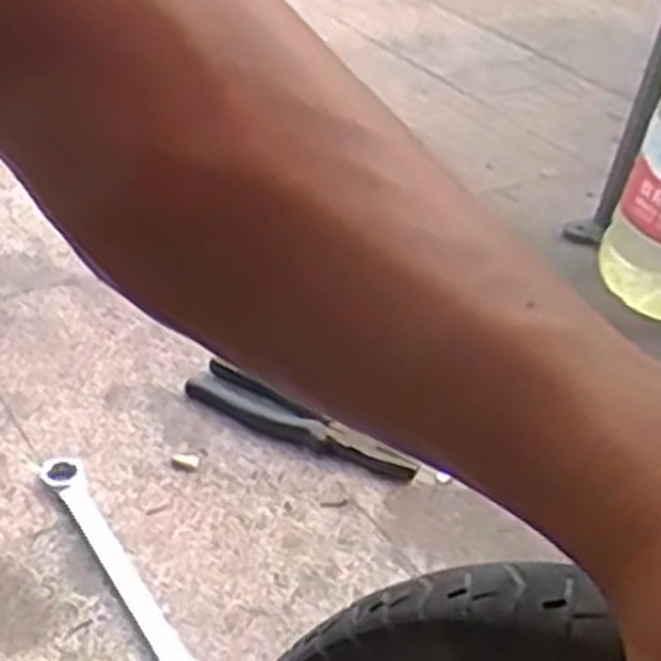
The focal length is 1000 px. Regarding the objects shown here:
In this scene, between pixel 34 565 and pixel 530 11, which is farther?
pixel 530 11

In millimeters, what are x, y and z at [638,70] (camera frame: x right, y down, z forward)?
(444, -377, 1624)

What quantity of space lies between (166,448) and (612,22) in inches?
53.36

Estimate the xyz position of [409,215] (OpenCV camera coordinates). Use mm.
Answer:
(17, -25, 236)

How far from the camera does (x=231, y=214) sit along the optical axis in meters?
0.232

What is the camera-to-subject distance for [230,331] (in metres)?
0.252

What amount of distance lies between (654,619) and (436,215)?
0.098 m

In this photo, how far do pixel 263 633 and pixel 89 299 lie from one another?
1.301ft

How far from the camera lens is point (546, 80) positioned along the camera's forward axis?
1.587 metres

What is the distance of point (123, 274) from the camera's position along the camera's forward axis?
266 millimetres

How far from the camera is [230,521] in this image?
716 millimetres

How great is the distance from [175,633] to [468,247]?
1.527 ft

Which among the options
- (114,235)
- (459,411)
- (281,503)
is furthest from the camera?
(281,503)

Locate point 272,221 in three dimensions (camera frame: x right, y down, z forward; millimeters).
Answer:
(-14, -24, 230)

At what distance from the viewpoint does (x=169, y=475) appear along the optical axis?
744mm

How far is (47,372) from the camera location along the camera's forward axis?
32.25 inches

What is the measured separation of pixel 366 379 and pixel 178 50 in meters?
0.088

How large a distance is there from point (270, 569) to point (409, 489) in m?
0.137

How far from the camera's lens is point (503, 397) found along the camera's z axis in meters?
0.221

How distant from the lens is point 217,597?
0.657m

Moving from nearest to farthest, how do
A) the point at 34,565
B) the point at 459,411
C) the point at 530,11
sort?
the point at 459,411, the point at 34,565, the point at 530,11

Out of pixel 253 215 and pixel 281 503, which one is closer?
pixel 253 215

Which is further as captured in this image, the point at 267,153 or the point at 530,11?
the point at 530,11
